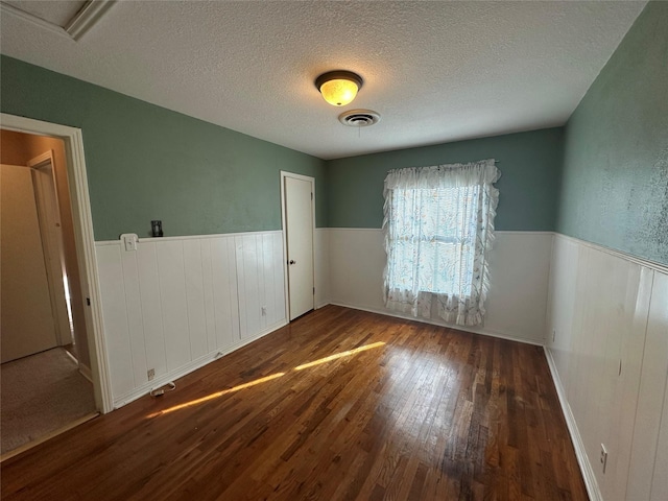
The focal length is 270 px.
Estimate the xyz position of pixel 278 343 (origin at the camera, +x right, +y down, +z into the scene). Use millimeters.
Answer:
(-658, 1101, 3139)

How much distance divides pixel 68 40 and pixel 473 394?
11.6ft

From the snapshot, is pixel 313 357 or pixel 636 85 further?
pixel 313 357

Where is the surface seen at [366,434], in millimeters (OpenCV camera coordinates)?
(222, 1244, 1798)

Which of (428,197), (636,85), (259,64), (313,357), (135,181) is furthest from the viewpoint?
(428,197)

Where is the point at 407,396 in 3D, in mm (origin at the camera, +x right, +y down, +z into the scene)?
(606, 1200, 2193)

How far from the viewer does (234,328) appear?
3.00 m

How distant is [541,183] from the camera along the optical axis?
2922mm

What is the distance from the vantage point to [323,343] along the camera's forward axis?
10.2 ft

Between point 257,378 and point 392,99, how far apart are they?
8.81 ft

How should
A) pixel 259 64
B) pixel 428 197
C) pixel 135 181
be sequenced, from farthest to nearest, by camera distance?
1. pixel 428 197
2. pixel 135 181
3. pixel 259 64

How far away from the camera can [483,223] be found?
314 cm

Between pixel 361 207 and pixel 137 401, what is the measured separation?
134 inches

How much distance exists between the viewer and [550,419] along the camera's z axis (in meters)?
1.92

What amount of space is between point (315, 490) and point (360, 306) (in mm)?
2959

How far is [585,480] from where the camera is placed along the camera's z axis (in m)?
1.45

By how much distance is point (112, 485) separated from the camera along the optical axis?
4.83 ft

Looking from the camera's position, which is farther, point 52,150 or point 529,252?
point 529,252

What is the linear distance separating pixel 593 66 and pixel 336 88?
1.59m

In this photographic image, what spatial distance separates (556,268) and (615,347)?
1650mm

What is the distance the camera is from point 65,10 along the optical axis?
4.05 feet

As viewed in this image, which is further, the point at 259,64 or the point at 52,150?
the point at 52,150

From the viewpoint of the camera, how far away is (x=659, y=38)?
1.04 meters
